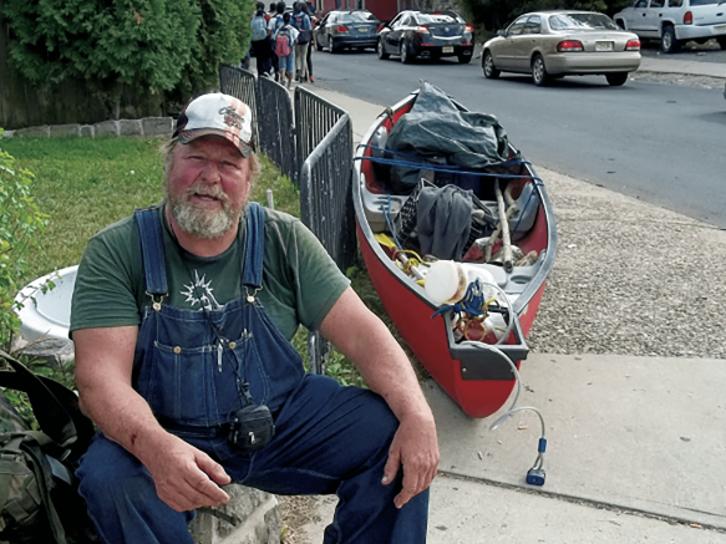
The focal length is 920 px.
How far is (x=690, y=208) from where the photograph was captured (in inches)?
363

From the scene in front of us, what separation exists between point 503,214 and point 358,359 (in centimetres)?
357

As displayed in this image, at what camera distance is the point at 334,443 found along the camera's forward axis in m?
2.74

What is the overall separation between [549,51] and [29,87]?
1180cm

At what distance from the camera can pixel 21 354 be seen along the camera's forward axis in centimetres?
403

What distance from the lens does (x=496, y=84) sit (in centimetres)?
2140

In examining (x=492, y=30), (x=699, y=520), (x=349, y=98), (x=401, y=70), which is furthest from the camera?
(x=492, y=30)

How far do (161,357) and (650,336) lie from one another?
12.9ft

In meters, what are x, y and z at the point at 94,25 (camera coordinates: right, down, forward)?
(-3.49, -3.19, 11.89)

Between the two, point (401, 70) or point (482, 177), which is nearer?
point (482, 177)

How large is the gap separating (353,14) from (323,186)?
31.7 m

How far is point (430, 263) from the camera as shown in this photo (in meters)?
5.48

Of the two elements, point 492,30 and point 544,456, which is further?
point 492,30

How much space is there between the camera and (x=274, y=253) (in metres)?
2.89

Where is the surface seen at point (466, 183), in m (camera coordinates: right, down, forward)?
(0.77, -0.66, 6.97)

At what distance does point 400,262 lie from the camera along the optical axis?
5472mm

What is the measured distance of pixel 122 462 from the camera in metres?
2.44

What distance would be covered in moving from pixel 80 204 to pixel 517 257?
4.07 meters

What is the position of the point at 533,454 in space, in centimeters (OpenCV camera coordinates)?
(80, 86, 429)

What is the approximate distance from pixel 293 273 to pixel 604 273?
4.67 meters

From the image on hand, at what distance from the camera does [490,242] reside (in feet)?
19.7

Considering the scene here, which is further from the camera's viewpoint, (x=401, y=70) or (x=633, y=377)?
(x=401, y=70)

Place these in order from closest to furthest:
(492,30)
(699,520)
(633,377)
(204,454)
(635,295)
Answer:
(204,454) → (699,520) → (633,377) → (635,295) → (492,30)
